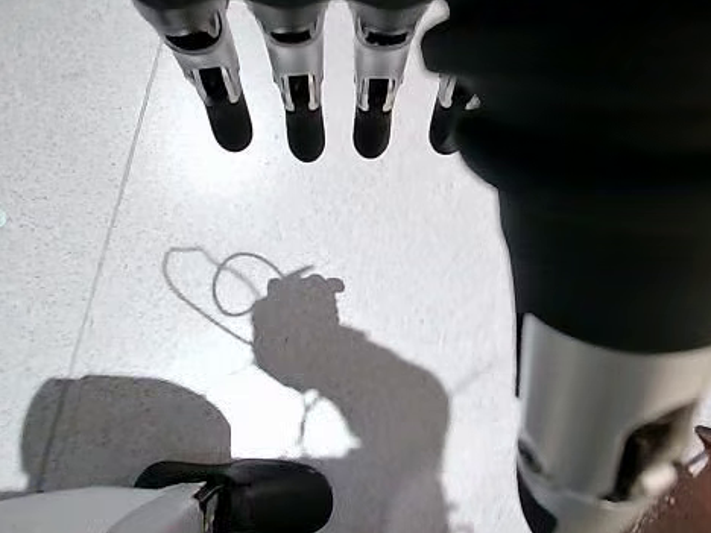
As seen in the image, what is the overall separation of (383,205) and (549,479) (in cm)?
47.2

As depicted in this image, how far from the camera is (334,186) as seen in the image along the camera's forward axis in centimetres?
55.1

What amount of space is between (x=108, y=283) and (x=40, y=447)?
18.5cm

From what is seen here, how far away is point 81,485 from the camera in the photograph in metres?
0.47

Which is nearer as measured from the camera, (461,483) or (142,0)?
(142,0)

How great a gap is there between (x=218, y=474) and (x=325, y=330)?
7.34 inches

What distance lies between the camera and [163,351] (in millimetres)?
505

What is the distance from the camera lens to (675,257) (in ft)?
0.20

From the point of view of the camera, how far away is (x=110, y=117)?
53.7 cm

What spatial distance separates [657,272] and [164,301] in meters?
0.52

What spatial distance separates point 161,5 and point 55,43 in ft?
1.96

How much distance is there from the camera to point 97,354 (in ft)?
1.63

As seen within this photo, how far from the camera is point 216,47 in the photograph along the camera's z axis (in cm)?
12.7

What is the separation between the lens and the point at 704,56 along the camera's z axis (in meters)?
0.05

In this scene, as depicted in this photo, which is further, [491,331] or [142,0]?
[491,331]

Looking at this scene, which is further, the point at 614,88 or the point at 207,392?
the point at 207,392

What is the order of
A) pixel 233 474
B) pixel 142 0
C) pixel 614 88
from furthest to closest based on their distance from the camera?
pixel 233 474 → pixel 142 0 → pixel 614 88

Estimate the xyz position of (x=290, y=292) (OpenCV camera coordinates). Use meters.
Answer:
(-0.073, 0.029, 0.530)

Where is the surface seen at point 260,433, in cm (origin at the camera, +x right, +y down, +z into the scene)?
(-10.3, 18.2, 50.4)

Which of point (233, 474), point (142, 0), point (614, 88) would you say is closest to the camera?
point (614, 88)

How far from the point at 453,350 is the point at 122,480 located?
1.251 feet

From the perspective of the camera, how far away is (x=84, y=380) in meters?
0.49

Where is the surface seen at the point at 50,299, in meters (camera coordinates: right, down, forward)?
(-0.337, 0.037, 0.500)
